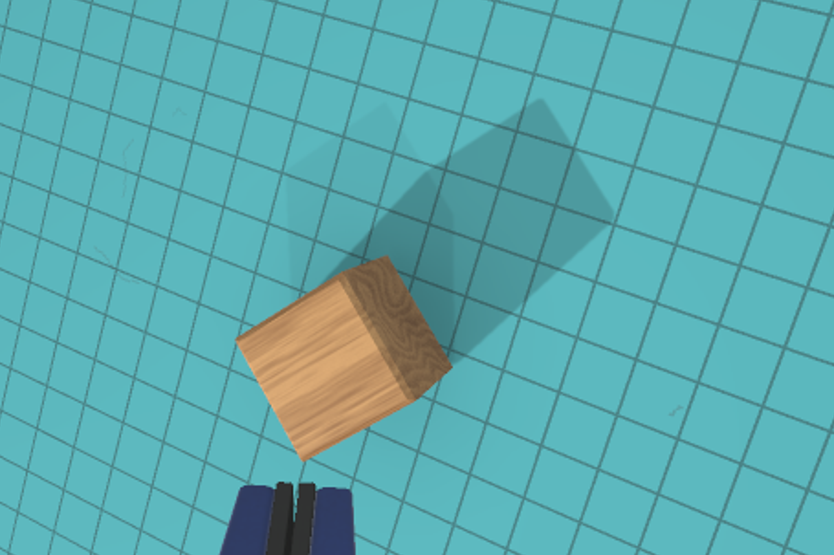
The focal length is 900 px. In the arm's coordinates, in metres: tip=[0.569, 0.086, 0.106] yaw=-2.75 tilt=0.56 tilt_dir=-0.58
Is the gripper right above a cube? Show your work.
Cube: pixel (343, 356)
Spot straight below the gripper: (524, 310)
Error right in the picture ≈ -0.039 m
Error up in the picture ≈ -0.009 m
Picture right, in the arm's axes = (cos(yaw), sin(yaw)) = (cos(-2.75), sin(-2.75)) = (-0.924, -0.382)
Picture up, in the arm's axes = (-sin(yaw), cos(yaw)) = (0.382, -0.924)
Move = error right × picture right + error up × picture up = -0.039 × (-0.924, -0.382) + (-0.009) × (0.382, -0.924) = (0.033, 0.023) m
Target = tip + move = (0.569, 0.086) + (0.033, 0.023) = (0.602, 0.109) m
Length of the move = √(0.033² + 0.023²) = 0.040 m
Lined up (within 0.02 m)? 0.040 ≥ 0.02, so no
